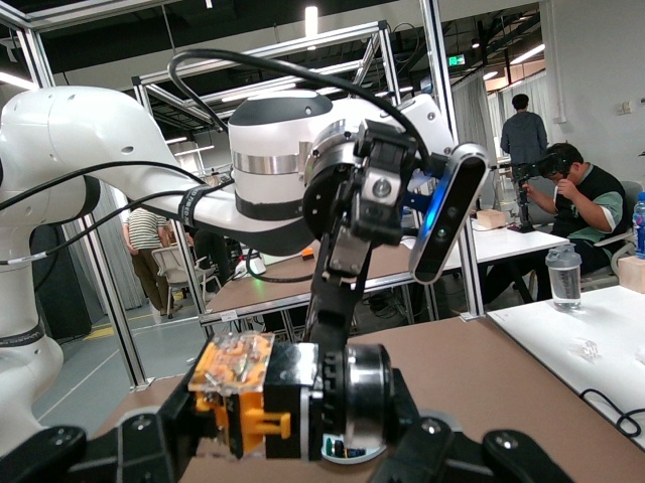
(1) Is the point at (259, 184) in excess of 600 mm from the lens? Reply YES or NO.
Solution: NO
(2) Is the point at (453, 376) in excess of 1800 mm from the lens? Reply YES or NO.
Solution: NO
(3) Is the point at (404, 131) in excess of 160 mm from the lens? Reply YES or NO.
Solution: YES
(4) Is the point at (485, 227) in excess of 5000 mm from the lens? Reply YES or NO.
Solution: NO
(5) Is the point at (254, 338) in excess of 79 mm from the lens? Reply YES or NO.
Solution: YES
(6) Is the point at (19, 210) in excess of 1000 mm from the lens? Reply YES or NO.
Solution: NO
